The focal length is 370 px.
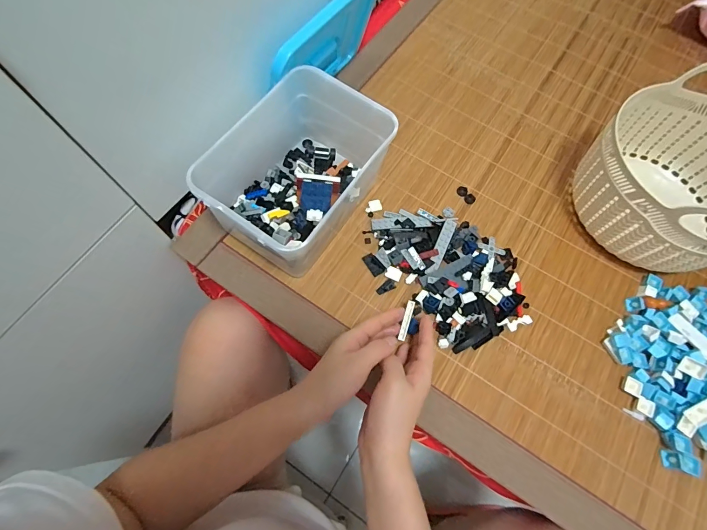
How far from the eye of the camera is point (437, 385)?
0.43 meters

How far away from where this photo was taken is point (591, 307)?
0.47 metres

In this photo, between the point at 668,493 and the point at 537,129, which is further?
the point at 537,129

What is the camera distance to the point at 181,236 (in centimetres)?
48.6

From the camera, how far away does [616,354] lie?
1.436 feet

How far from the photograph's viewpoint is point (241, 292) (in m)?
0.47

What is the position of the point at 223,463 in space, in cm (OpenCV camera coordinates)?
(-12.0, 18.3, 33.7)

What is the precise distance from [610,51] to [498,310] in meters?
0.57

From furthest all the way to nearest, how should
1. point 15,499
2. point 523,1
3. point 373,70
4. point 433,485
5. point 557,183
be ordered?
1. point 433,485
2. point 523,1
3. point 373,70
4. point 557,183
5. point 15,499

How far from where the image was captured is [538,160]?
55.7cm

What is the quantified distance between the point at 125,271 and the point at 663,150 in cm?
76.5

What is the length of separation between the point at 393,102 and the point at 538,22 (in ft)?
1.13

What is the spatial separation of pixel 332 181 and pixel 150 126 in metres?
0.21

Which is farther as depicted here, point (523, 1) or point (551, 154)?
point (523, 1)

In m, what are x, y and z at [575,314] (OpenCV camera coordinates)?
(0.286, 0.064, 0.469)

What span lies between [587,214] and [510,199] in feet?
0.32

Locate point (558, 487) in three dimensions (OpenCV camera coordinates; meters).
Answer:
(0.222, 0.241, 0.396)

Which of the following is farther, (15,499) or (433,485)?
(433,485)

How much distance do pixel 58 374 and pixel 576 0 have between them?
3.419ft

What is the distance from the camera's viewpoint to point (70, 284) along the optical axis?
1.247 feet

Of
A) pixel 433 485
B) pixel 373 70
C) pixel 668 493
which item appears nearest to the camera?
pixel 668 493

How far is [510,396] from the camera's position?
0.42m

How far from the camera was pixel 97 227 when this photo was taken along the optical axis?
1.212ft
